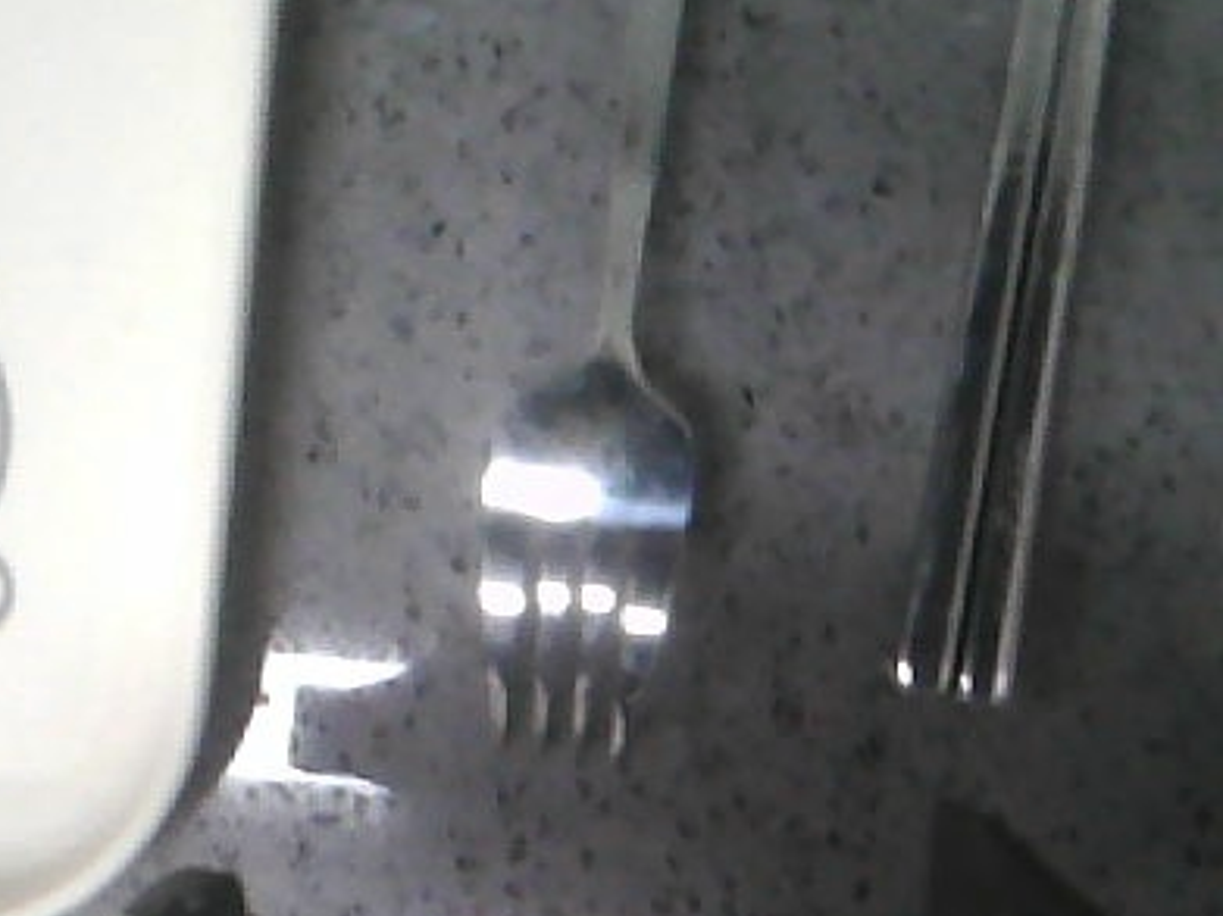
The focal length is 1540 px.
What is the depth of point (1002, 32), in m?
0.189
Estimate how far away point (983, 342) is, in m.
0.189
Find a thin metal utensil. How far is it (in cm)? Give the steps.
Location: (983, 508)
Endpoints: (976, 257), (1071, 273)
Span in the image = √((1071 - 976)² + (273 - 257)²) = 96 px
Actual span ≈ 1.2 cm
Distance = focal length × actual span / span in the image = 1540 × 1.2 / 96 = 19.2 cm
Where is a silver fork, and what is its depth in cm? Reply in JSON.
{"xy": [586, 486], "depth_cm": 19.2}
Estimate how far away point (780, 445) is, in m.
0.192
